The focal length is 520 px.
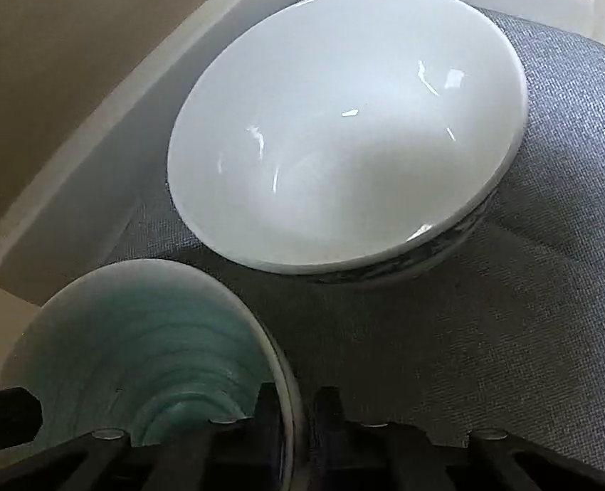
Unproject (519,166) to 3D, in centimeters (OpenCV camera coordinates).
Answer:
(8.3, -3.1, 19.3)

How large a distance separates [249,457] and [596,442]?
0.118 meters

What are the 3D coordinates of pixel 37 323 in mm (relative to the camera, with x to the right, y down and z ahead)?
(-85, 24, 155)

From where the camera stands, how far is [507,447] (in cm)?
8.3

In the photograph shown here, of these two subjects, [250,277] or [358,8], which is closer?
[358,8]

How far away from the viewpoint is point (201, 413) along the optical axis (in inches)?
6.80

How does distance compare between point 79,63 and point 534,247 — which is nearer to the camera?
point 534,247

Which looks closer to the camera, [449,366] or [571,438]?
[571,438]

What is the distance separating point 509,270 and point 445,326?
0.031m

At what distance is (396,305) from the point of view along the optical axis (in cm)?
18.8

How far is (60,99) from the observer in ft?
0.672

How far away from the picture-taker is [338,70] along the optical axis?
7.69 inches

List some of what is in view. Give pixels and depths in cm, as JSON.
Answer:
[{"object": "white bowl", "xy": [341, 132], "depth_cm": 20.0}, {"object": "teal bowl", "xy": [164, 339], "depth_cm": 16.4}]

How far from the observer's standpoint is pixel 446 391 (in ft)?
0.550

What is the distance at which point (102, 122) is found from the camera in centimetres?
21.8

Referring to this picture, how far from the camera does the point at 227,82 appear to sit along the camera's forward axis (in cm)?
19.2

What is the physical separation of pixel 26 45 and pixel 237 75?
0.286 ft

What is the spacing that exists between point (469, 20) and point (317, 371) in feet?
0.436
